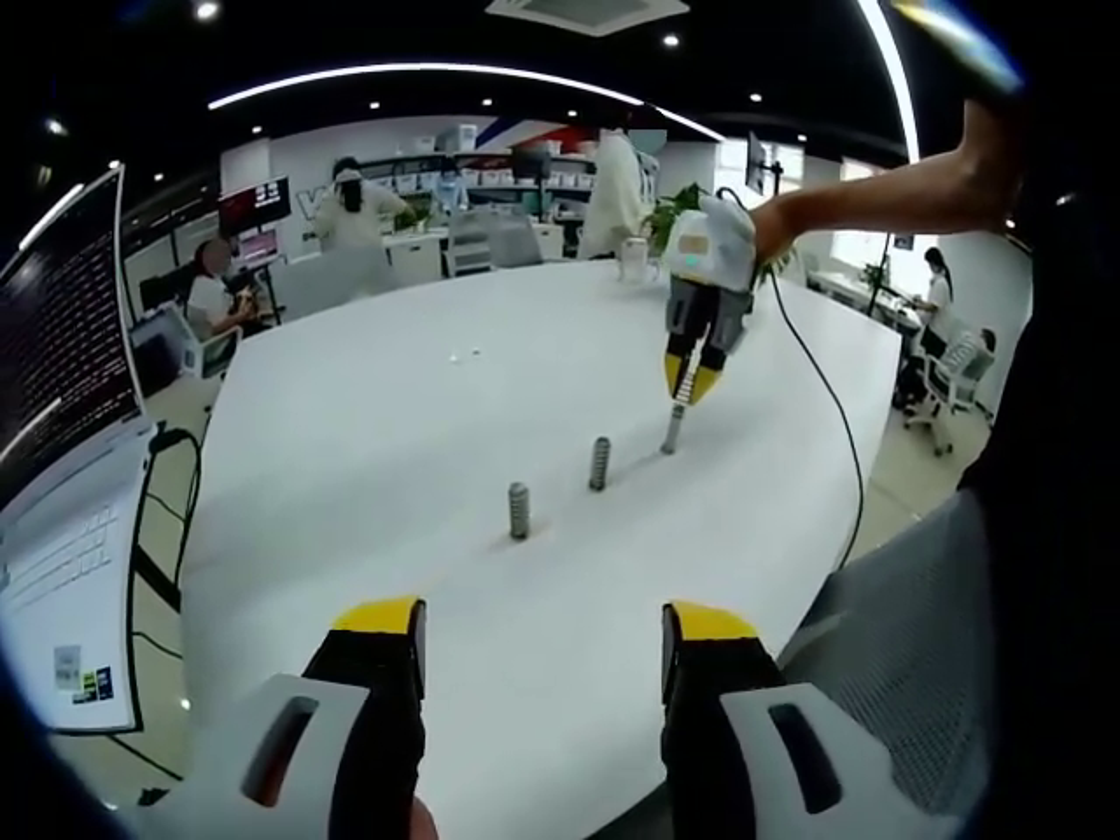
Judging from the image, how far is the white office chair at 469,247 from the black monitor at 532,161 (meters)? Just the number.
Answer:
1.716
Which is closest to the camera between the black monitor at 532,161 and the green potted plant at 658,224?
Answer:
green potted plant
